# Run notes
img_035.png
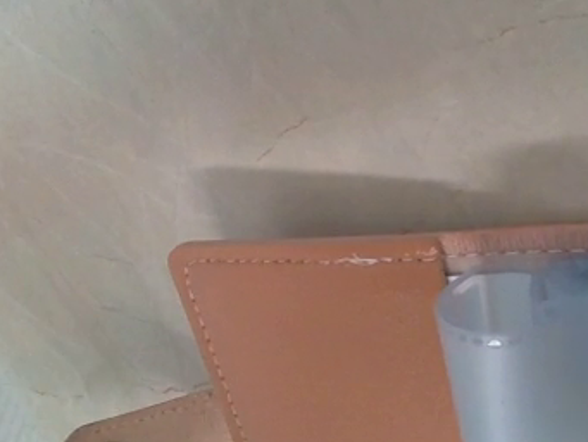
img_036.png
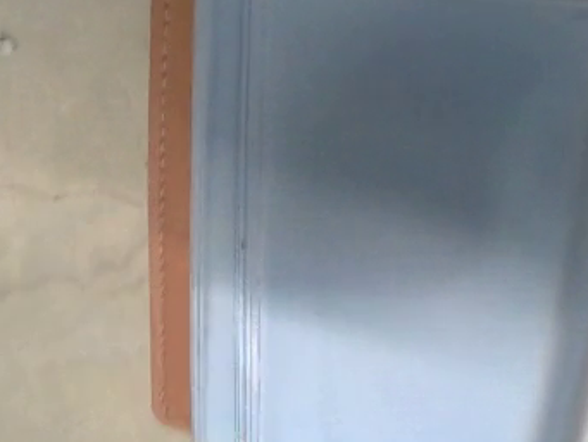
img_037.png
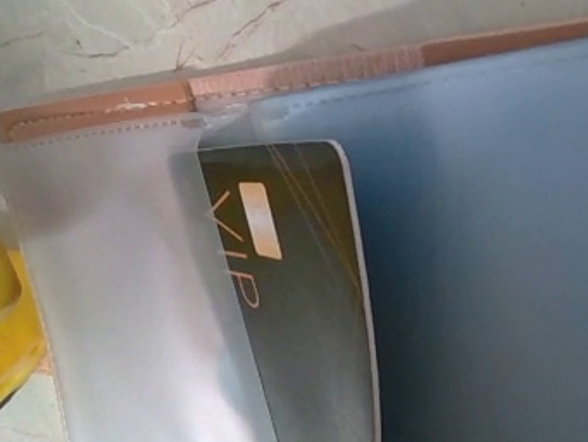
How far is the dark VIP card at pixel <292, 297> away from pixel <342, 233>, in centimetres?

1.8 cm

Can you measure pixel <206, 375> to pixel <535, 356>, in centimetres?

6.2 cm

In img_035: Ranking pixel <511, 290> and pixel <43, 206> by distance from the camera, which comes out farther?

Pixel <43, 206>

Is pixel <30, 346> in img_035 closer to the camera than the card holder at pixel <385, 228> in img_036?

No

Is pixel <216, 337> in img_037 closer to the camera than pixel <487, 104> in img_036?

No

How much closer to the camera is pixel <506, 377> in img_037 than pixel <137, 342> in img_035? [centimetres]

10.9 cm

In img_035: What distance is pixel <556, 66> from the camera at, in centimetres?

8.2 cm

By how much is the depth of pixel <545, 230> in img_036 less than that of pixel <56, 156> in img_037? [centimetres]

3.2 cm

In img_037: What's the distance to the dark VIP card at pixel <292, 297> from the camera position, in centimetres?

10.0 cm

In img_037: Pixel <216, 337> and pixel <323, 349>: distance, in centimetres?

2.9 cm

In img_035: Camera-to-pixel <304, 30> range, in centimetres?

10.8 cm

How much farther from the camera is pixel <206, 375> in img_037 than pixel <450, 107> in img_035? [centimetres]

2.9 cm

